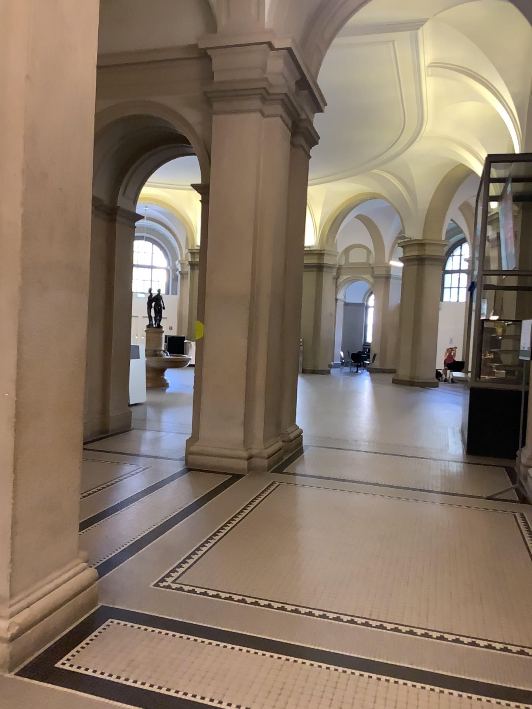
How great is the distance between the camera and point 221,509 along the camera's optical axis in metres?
4.97

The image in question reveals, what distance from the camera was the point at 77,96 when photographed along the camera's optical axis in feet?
9.58

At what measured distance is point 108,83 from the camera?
10.8 feet

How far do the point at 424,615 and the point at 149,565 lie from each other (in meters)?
1.72

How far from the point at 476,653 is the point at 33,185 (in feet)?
10.3

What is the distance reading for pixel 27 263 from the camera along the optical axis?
2717 mm

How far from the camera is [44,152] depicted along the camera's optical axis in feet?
9.22

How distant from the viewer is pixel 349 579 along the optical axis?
376cm

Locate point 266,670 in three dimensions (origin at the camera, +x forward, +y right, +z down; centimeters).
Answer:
(272, 1, 149)

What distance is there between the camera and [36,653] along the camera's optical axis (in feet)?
8.95

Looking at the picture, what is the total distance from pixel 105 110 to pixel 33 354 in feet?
4.95

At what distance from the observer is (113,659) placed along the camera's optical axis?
2742 millimetres

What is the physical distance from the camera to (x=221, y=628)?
3.07 metres

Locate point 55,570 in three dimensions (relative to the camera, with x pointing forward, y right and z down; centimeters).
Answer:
(299, -106, 114)

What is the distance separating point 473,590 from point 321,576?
96 centimetres

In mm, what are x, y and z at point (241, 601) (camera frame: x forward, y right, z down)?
(3379, -136, 1456)
